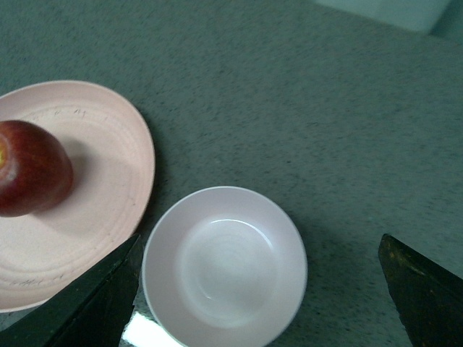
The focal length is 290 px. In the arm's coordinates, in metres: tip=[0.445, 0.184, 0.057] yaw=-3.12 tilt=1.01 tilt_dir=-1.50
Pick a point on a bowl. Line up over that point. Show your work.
Bowl: pixel (224, 267)
Spot straight below the gripper: (253, 292)
Gap right in the picture ≈ -0.026 m
Gap up in the picture ≈ 0.021 m
Picture right, in the arm's axes = (cos(yaw), sin(yaw)) = (cos(-3.12), sin(-3.12)) = (-1.000, -0.022)
Picture up, in the arm's axes = (-sin(yaw), cos(yaw)) = (0.022, -1.000)
Move = gap right · picture right + gap up · picture up = -0.026 · (-1.000, -0.022) + 0.021 · (0.022, -1.000) = (0.026, -0.020) m
Goal = tip + move = (0.445, 0.184) + (0.026, -0.020) = (0.471, 0.164) m
Distance to move = √(0.026² + (-0.020)²) = 0.033 m
Already lined up (within 0.02 m)? 0.033 ≥ 0.02, so no
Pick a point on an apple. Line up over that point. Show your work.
Apple: pixel (36, 166)
Spot straight below the gripper: (253, 292)
Gap right in the picture ≈ -0.174 m
Gap up in the picture ≈ 0.087 m
Picture right, in the arm's axes = (cos(yaw), sin(yaw)) = (cos(-3.12), sin(-3.12)) = (-1.000, -0.022)
Picture up, in the arm's axes = (-sin(yaw), cos(yaw)) = (0.022, -1.000)
Move = gap right · picture right + gap up · picture up = -0.174 · (-1.000, -0.022) + 0.087 · (0.022, -1.000) = (0.176, -0.083) m
Goal = tip + move = (0.445, 0.184) + (0.176, -0.083) = (0.621, 0.101) m
Distance to move = √(0.176² + (-0.083)²) = 0.195 m
Already lined up (within 0.02 m)? 0.195 ≥ 0.02, so no
